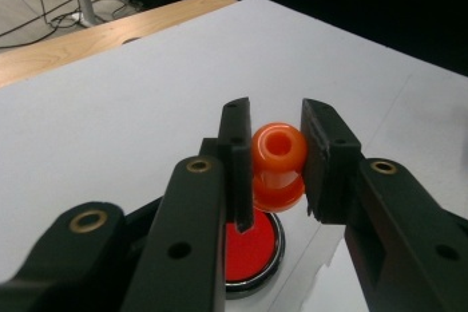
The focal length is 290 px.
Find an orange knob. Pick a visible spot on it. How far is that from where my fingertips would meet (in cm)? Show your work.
Where the fingertips would meet: at (268, 138), depth ≈ 10.8 cm
Orange knob: at (277, 141), depth ≈ 10.0 cm
Forward = object depth − fingertip depth = 10.0 − 10.8 = -0.8 cm
Right of the fingertips ≈ 0.3 cm
Down from the fingertips ≈ 0.1 cm
Total distance = √(forward² + right² + down²) = √((-0.8)² + 0.3² + 0.1²) = 0.9 cm
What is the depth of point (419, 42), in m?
0.496
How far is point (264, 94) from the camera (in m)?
0.312
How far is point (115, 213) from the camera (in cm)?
6.0
